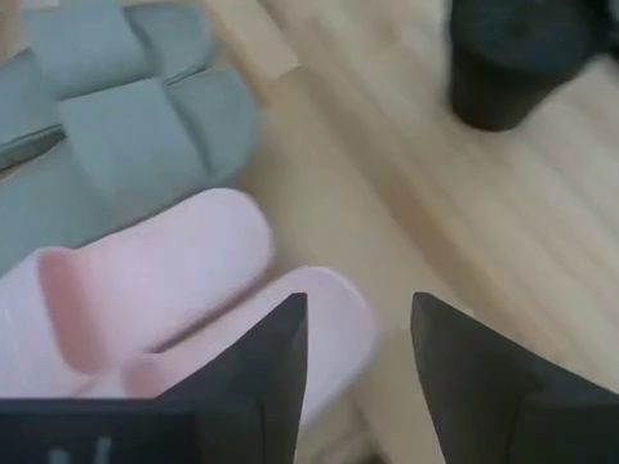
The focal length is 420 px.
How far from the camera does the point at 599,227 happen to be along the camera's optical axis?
342 millimetres

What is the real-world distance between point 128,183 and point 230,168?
0.070 meters

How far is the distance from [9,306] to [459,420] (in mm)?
270

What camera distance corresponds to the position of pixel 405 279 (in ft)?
1.120

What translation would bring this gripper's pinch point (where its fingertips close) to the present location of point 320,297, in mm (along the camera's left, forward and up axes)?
(8, 150, -21)

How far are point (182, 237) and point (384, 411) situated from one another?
0.638 feet

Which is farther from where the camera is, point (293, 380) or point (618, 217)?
point (618, 217)

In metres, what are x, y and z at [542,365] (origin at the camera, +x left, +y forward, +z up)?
(-0.038, 0.066, -0.022)

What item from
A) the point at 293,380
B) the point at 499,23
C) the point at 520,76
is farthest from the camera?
the point at 499,23

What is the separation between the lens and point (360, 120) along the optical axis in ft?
1.304

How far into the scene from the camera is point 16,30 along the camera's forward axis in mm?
479

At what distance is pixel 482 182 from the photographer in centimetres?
36.5

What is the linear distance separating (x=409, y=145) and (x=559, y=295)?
0.181 meters

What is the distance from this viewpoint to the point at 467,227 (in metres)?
0.352

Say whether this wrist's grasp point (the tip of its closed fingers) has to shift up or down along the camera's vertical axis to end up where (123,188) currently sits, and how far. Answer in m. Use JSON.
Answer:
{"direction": "up", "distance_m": 0.048}

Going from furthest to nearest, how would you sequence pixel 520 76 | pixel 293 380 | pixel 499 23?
pixel 499 23
pixel 520 76
pixel 293 380

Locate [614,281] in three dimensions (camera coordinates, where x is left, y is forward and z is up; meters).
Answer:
(-0.249, 0.327, -0.040)

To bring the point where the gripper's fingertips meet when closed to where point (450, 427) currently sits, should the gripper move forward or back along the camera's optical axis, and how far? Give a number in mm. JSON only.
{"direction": "back", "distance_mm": 27}

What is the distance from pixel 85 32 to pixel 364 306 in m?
0.290

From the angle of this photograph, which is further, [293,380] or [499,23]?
[499,23]

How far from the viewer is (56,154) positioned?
0.321 meters

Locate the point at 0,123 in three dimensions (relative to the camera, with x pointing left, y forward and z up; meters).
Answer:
(0.244, 0.338, 0.086)

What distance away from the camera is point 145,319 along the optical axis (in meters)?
0.271

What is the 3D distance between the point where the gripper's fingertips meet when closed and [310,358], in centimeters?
15.2

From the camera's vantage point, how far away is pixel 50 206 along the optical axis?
30.7 centimetres

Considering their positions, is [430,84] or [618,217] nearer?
[618,217]
